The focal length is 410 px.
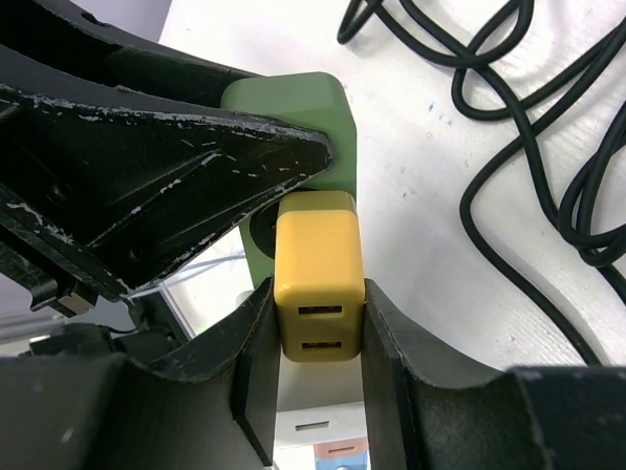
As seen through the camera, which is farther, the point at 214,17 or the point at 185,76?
the point at 214,17

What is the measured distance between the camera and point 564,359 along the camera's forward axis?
9.29 inches

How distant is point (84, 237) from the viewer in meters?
0.120

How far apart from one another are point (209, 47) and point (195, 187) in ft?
1.206

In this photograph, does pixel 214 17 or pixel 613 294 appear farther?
pixel 214 17

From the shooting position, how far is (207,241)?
141 mm

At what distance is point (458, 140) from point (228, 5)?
11.25 inches

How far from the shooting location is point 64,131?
105 mm

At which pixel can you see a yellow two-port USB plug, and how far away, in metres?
(318, 279), 0.117 metres

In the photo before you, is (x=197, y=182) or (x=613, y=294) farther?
(x=613, y=294)

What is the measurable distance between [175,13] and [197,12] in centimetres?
4.6

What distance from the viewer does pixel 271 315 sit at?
11.1 cm

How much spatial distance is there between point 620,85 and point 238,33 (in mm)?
329

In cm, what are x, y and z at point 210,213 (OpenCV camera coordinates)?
(-3.4, -0.7, 13.7)

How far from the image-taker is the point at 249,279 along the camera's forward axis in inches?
16.45

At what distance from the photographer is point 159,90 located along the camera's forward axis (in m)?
0.147

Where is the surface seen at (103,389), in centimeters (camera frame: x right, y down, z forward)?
(-1.7, 1.2, 3.3)

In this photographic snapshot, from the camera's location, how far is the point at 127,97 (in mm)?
112
